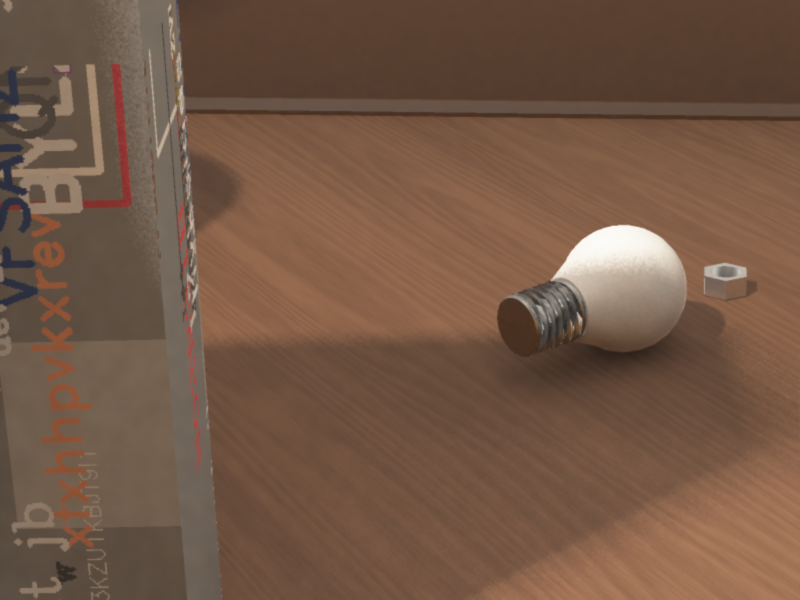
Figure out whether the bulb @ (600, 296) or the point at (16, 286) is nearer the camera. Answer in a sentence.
That would be the point at (16, 286).
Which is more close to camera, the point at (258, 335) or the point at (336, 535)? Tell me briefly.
The point at (336, 535), by the look of it.
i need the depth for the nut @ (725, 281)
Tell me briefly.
Around 48.3 cm.
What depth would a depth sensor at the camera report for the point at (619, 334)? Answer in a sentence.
It's 44.8 cm away.
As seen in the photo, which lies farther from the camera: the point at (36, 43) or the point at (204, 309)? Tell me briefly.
The point at (204, 309).
